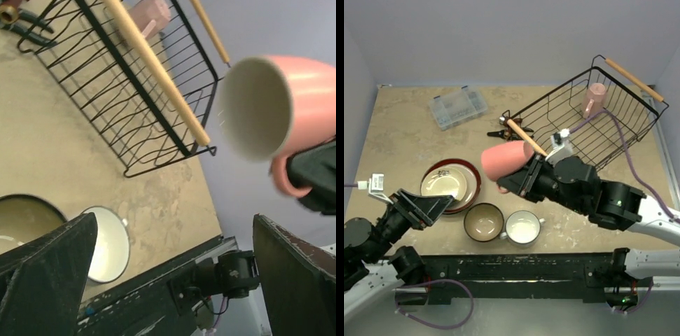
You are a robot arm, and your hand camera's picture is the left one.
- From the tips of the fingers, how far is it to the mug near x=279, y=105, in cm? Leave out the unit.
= 13.7
